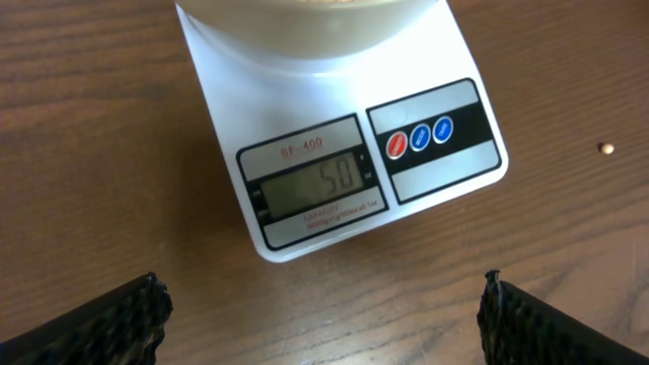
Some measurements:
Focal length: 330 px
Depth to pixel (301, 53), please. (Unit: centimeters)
about 15.8 centimeters

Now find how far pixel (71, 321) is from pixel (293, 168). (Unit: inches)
about 4.6 inches

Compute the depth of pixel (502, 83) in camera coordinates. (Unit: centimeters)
about 21.3 centimeters

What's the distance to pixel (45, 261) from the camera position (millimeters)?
about 170 millimeters

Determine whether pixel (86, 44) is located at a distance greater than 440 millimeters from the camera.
no

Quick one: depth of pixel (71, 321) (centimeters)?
about 6.5 centimeters

